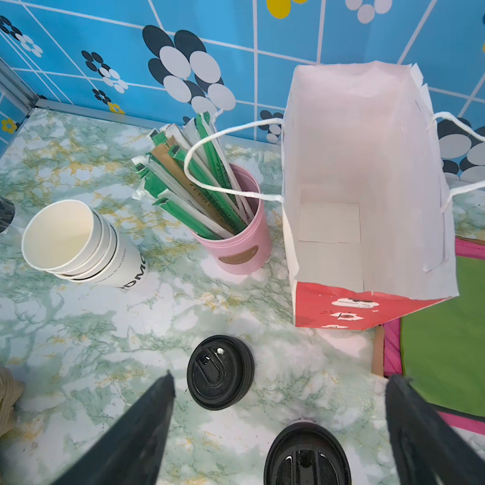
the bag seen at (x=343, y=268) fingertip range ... 38 cm.
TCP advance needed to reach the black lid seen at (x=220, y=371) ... 19 cm.
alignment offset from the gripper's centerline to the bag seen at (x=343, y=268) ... Right by 12 cm and down by 17 cm.
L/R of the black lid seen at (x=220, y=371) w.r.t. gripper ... Left.
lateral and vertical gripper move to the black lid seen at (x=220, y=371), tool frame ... Left by 7 cm and down by 23 cm.
